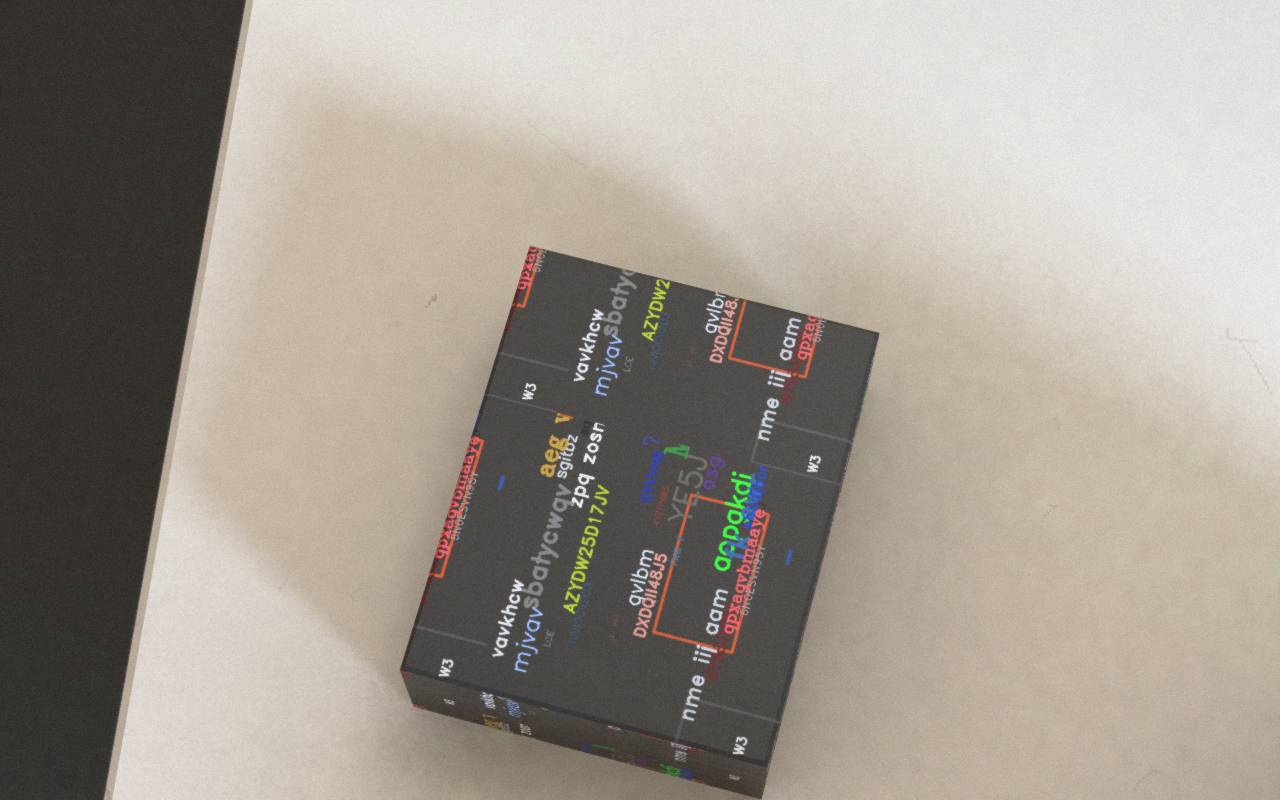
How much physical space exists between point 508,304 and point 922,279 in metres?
0.081

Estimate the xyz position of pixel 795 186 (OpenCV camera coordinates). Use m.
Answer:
(0.031, -0.042, 0.539)

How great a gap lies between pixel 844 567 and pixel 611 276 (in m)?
0.071

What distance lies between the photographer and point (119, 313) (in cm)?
154.7

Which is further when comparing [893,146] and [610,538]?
[893,146]

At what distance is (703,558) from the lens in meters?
0.482

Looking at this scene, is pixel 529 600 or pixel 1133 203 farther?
pixel 1133 203

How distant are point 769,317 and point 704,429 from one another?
0.025 m

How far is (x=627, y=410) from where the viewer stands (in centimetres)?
49.1

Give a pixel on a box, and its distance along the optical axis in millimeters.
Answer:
[641,521], 484 millimeters

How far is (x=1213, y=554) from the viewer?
0.513 meters

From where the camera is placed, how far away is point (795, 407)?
0.491 m

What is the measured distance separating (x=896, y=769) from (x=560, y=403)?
9.2 cm

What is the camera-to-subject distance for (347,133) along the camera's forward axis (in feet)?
1.782

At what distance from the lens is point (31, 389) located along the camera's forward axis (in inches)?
60.33

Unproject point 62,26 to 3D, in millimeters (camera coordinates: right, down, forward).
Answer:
(-343, -222, 1608)

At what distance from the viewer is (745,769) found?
0.477 m
